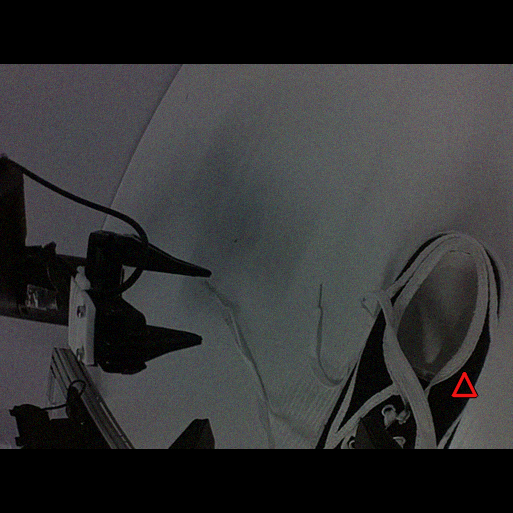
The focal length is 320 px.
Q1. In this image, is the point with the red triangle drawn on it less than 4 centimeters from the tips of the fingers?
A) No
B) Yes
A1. A

